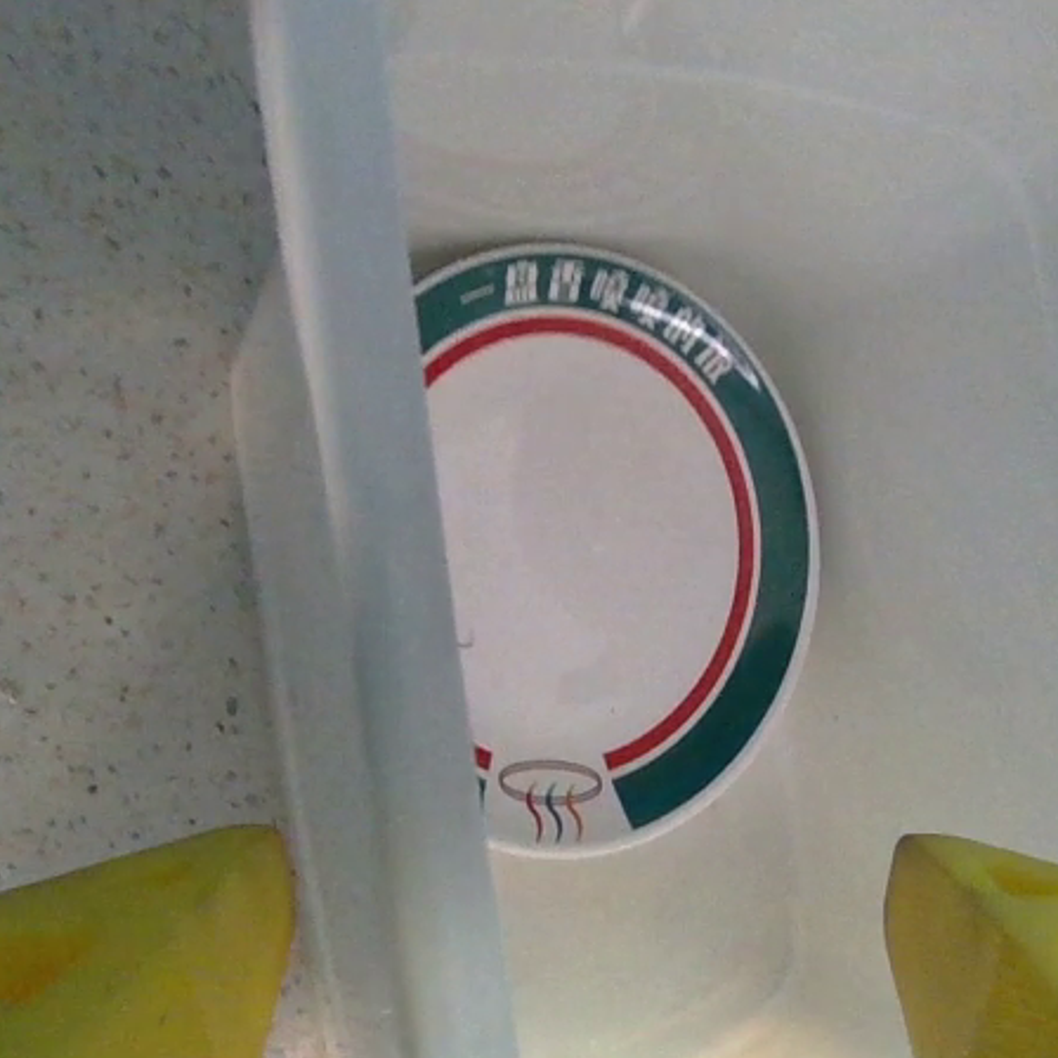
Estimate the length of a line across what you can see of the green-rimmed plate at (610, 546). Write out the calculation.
Real span ≈ 17.5 cm
Edges: (595, 250), (668, 824)
Span in the image = √((668 − 595)² + (824 − 250)²) = 579 px
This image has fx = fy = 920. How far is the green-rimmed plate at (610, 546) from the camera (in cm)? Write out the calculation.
Distance = focal length × real span / span in the image = 920 × 17.5 / 579 = 27.8 cm
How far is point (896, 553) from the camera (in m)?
0.31
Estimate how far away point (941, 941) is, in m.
0.08
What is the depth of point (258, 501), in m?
0.26
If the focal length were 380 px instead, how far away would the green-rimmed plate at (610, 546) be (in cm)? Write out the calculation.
Distance = focal length × real span / span in the image = 380 × 17.5 / 579 = 11.5 cm
